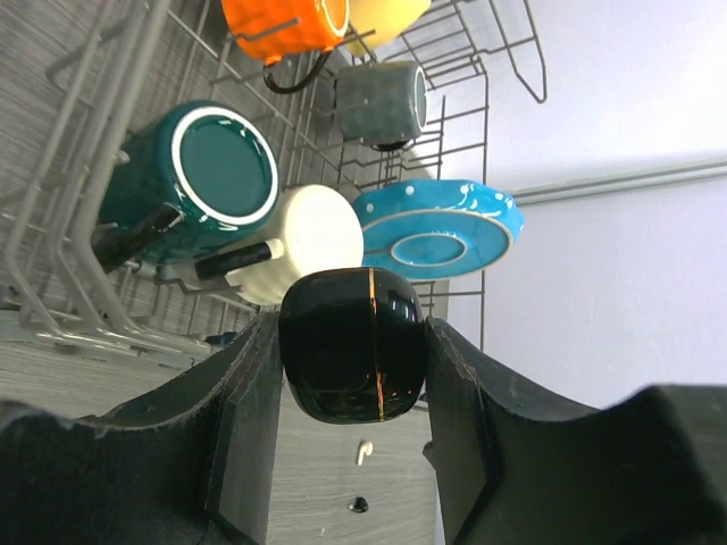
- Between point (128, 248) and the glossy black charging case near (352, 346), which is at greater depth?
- point (128, 248)
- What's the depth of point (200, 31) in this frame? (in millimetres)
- around 377 mm
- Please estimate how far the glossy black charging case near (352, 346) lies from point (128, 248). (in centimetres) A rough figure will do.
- around 16 cm
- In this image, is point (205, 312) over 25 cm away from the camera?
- yes
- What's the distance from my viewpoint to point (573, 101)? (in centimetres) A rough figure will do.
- around 70 cm
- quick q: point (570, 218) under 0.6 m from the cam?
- no
